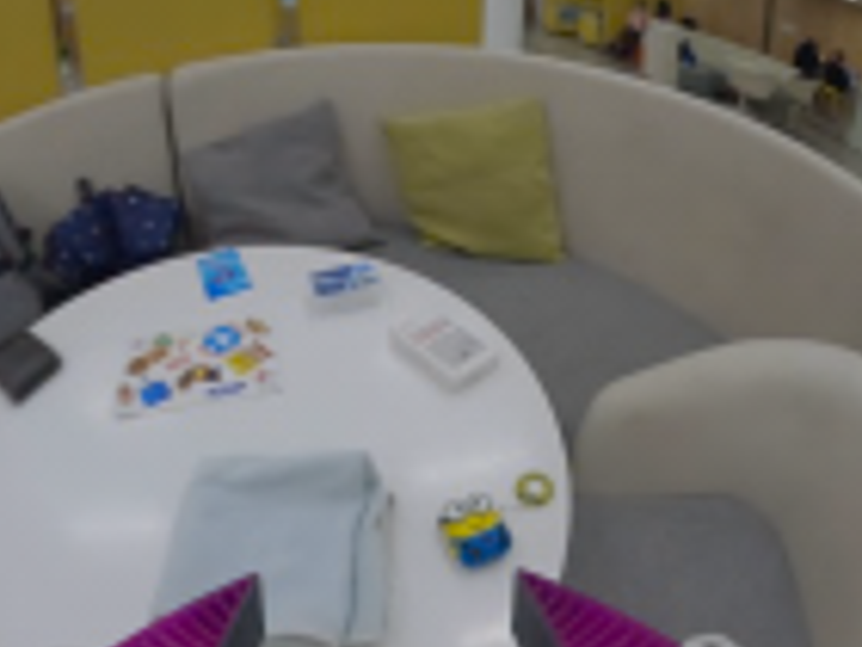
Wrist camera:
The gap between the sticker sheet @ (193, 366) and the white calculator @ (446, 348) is 6 inches.
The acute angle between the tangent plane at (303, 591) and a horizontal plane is 3°.
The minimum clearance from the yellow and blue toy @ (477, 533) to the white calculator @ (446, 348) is 6 inches.
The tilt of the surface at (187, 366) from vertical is 87°.
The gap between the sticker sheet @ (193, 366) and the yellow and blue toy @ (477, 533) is 10 inches.
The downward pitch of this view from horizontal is 38°.
